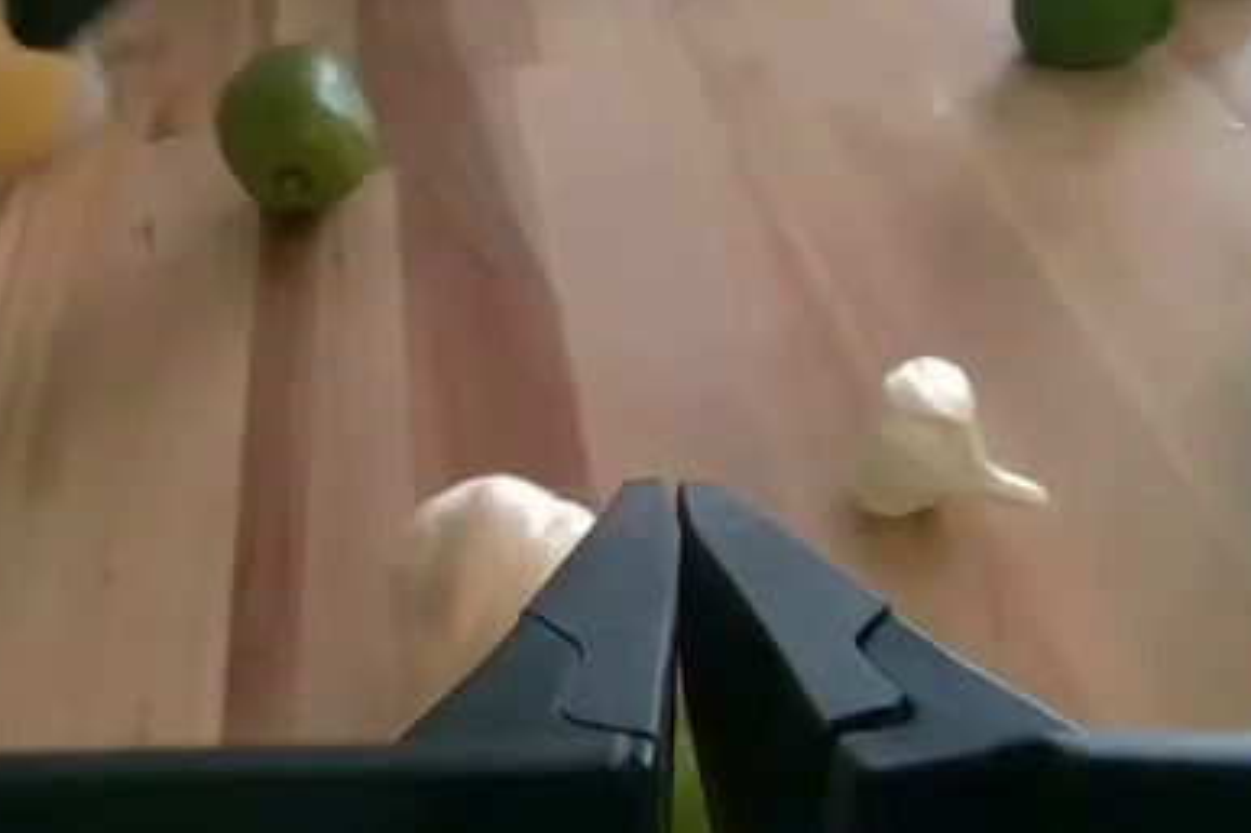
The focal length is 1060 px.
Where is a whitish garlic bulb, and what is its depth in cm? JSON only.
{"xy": [494, 533], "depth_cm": 20.1}
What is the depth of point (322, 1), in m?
0.43
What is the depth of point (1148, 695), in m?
0.21
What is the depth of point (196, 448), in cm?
27.3
